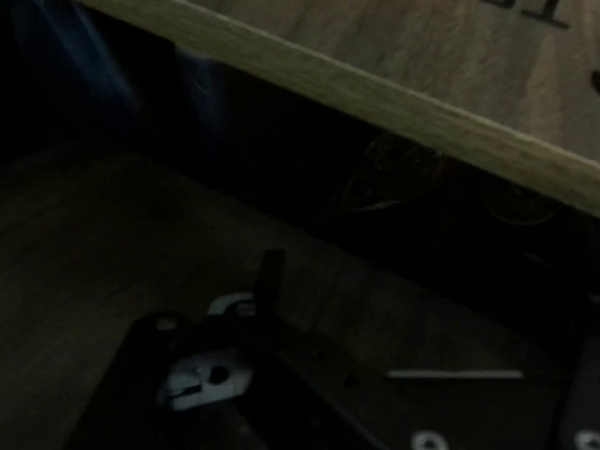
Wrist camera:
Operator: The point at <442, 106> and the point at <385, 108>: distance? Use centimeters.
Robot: approximately 1.7 cm
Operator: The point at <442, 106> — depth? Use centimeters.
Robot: approximately 12.0 cm
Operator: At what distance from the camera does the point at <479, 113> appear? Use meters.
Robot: approximately 0.118 m
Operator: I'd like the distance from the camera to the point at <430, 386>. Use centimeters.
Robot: approximately 9.1 cm
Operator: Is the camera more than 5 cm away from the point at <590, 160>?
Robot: yes
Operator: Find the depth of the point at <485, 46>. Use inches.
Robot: approximately 5.0 in
